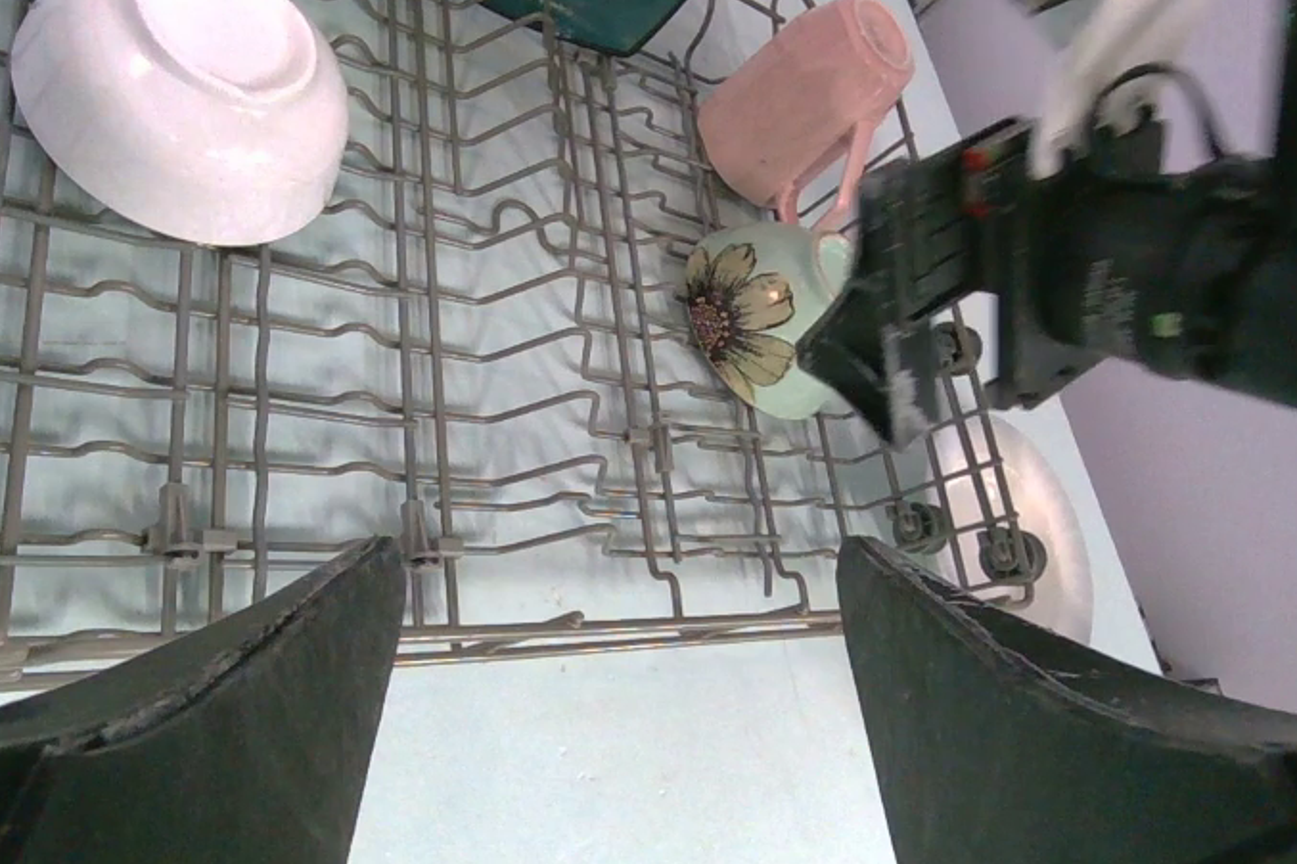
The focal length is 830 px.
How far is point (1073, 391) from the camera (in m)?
0.79
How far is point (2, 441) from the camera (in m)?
0.25
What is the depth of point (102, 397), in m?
0.27
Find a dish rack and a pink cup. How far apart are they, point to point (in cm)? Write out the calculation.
Dish rack: pixel (144, 414), depth ~ 28.0 cm
Pink cup: pixel (792, 113), depth ~ 46.4 cm
Offset across the image ~ 31.5 cm
Depth offset = 46.4 - 28.0 = 18.4 cm
Distance = sqrt(offset across the image**2 + depth offset**2) = sqrt(31.5**2 + 18.4**2) = 36.5 cm
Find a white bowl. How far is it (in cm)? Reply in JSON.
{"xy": [182, 100], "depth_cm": 26.5}
